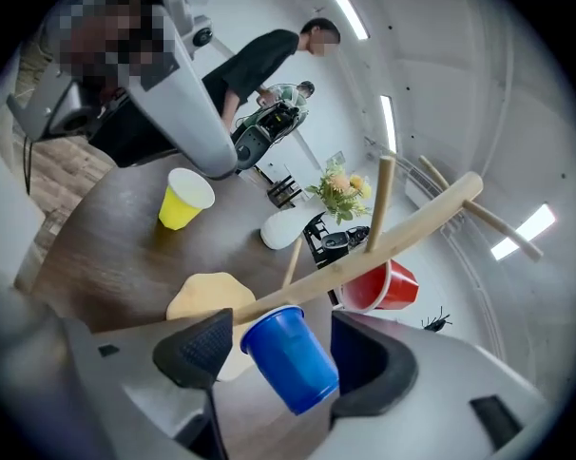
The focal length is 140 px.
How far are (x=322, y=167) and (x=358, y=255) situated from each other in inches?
171.74

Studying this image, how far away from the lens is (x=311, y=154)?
363.0 centimetres

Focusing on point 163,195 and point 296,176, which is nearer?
point 163,195

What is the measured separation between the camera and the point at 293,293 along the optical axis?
12.6 centimetres

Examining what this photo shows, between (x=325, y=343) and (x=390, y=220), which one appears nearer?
(x=325, y=343)

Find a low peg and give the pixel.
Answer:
(292, 263)

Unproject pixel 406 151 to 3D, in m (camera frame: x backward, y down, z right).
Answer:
(-2.560, -1.814, 2.691)

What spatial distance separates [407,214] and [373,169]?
1.685m

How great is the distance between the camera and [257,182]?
3.211 meters

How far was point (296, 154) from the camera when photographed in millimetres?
3555

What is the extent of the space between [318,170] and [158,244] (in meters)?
4.417

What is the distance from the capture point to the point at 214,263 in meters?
0.229

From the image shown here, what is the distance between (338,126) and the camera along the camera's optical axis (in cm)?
309.7

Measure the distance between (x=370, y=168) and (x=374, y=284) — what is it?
478.7 cm

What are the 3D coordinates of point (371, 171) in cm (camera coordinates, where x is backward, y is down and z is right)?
(-376.9, -172.6, 242.7)

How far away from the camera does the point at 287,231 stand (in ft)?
1.262

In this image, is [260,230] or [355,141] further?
[355,141]

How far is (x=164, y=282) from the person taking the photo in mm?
141
